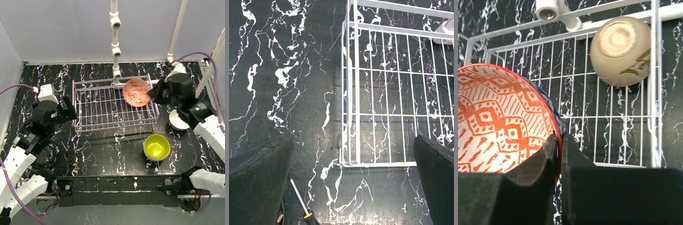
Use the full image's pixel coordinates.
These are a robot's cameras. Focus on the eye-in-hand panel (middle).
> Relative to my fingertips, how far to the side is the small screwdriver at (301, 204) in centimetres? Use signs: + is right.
-8.5
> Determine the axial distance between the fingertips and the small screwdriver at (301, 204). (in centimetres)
1.5
